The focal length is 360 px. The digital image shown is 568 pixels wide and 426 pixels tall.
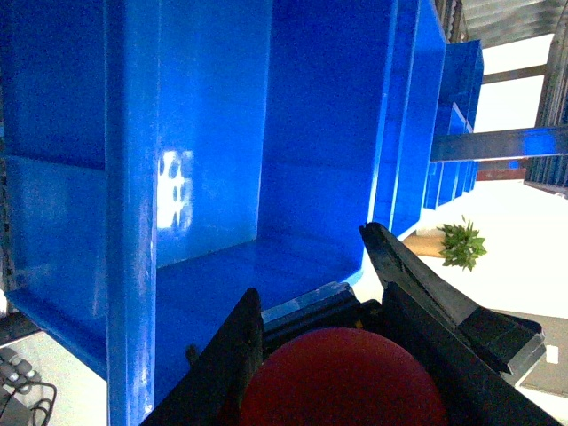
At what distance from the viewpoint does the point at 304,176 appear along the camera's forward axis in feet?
1.534

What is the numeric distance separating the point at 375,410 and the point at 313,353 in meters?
0.015

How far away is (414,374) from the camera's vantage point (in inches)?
2.62

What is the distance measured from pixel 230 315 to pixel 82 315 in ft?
0.542

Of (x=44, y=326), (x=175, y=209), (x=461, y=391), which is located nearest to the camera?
(x=461, y=391)

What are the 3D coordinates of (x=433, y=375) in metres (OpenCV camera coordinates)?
(0.029, 0.030, 0.067)

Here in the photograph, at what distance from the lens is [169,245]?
38.1 centimetres

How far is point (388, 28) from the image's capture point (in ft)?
1.285

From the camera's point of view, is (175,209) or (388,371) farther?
(175,209)

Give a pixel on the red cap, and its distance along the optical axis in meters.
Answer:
(342, 376), 0.064 meters

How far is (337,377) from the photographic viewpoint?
0.065m

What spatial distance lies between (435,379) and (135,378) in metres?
0.143

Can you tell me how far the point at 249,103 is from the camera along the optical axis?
0.461m

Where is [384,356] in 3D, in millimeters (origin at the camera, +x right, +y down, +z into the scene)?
(19, 27, 67)

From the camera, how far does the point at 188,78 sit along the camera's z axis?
37.4 cm

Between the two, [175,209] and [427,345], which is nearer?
[427,345]

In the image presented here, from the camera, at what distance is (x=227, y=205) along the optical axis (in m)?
0.448

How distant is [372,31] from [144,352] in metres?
0.397
